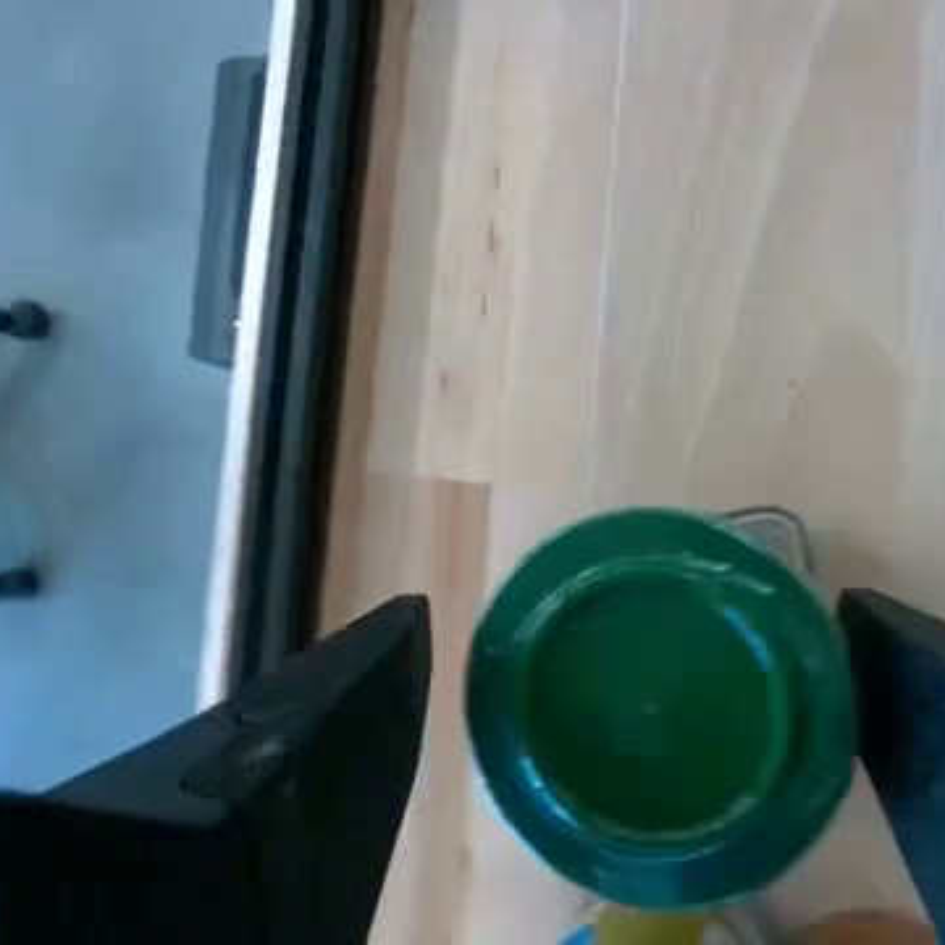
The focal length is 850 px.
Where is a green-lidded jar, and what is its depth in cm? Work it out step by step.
Location: (657, 689)
Endpoints: (487, 790), (849, 648)
Size in the image = sqrt((849 - 487)^2 + (790 - 648)^2) = 389 px
Physical size: about 4.2 cm
Depth = focal length * physical size / size in the image = 850 * 4.2 / 389 = 9.2 cm
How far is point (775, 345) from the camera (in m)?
0.20
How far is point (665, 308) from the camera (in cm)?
20.8
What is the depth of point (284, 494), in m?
0.27
